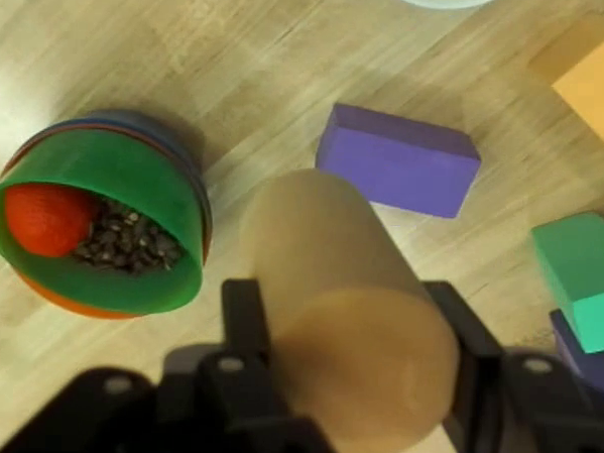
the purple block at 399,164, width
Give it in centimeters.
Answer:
4.8 centimeters
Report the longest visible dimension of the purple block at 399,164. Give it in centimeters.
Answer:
8.1 centimeters
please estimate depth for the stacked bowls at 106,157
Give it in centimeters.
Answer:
34.4 centimeters
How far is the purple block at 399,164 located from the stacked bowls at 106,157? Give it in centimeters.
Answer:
15.0 centimeters
